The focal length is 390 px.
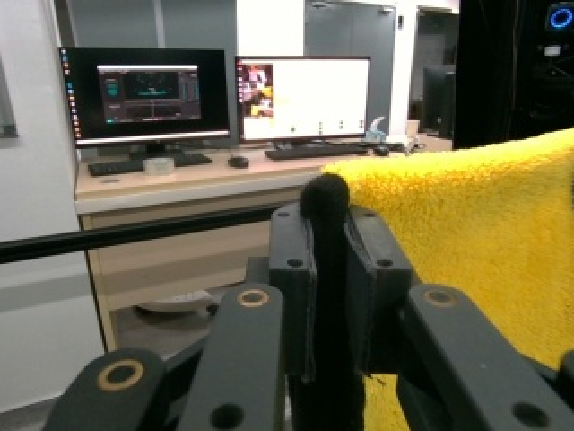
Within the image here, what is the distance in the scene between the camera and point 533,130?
4.578 feet

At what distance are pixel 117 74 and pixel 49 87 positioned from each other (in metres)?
0.472

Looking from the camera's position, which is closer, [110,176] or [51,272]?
[51,272]

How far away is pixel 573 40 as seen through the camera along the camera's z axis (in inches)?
48.82

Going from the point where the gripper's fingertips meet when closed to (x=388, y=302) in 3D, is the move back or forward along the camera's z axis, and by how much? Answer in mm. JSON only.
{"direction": "back", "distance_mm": 38}

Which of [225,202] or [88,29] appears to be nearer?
[225,202]

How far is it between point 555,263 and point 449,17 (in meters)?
7.212

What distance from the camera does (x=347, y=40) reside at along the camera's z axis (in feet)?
16.855

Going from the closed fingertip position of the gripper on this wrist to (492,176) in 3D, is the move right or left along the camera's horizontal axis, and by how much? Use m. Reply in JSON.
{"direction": "right", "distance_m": 0.072}

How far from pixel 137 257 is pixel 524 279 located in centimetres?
127.0

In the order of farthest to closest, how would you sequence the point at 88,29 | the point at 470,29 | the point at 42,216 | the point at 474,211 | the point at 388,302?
the point at 88,29 → the point at 470,29 → the point at 42,216 → the point at 474,211 → the point at 388,302

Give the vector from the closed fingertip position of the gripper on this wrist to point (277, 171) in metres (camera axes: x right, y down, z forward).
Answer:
(-0.045, -0.166, 1.294)

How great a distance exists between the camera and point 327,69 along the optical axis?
5.587 ft

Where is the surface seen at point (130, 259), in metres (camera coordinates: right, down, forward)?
(-0.516, 0.145, 1.273)

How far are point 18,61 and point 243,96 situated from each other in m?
0.838

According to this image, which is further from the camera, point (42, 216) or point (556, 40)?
point (556, 40)

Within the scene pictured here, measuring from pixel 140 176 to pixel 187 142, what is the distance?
0.518 metres

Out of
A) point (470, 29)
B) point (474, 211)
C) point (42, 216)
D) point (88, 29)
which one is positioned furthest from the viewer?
point (88, 29)

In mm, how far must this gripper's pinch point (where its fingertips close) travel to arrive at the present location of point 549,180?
109

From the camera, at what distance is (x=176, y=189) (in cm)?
122.1

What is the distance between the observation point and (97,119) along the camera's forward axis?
1.450 meters

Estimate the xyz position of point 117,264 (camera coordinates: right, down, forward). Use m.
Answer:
(-0.552, 0.161, 1.260)

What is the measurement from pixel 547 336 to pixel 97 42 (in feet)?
6.012

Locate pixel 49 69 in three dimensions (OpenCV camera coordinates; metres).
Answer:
(-0.630, -0.388, 1.020)

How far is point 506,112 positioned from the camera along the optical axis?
4.246 ft

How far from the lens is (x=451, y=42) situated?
6.322 metres

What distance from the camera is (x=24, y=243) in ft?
2.708
